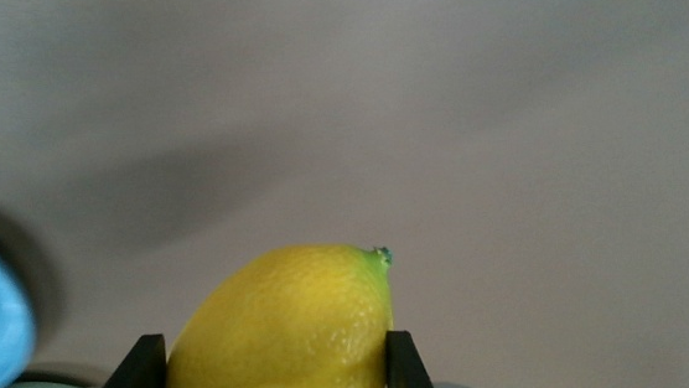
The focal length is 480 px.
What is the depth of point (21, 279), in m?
0.38
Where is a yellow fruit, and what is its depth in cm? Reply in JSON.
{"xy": [275, 367], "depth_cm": 13.5}
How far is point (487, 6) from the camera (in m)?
0.29
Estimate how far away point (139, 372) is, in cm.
12.9
